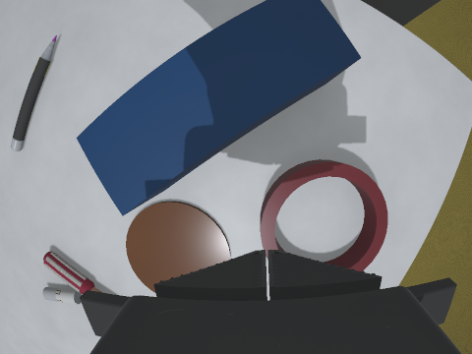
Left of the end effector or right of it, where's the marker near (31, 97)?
left

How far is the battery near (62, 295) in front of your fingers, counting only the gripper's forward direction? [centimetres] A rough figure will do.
6 centimetres

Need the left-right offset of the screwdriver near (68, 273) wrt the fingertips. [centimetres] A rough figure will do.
left 18 centimetres

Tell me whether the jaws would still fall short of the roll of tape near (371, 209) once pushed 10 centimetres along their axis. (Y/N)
N

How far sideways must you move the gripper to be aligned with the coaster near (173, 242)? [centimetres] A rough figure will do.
left 7 centimetres

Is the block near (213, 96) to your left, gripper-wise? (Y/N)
Y

